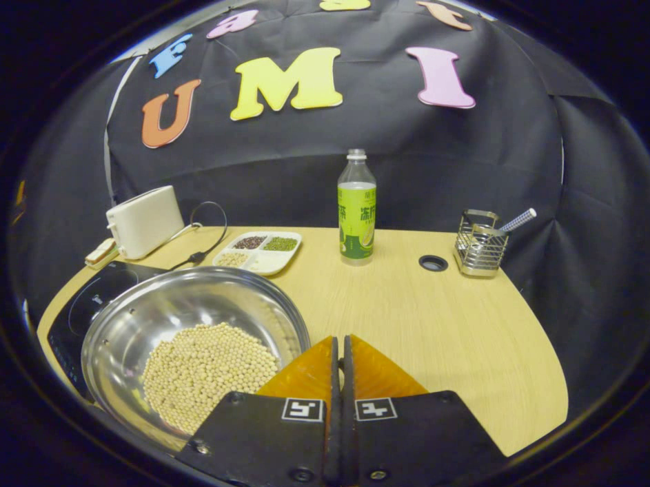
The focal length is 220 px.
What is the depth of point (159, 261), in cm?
39.8
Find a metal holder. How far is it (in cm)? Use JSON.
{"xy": [482, 240], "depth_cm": 30.1}
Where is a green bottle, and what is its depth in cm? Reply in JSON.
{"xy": [356, 184], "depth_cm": 31.4}
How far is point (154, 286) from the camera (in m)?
0.205
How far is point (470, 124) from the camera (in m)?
0.440
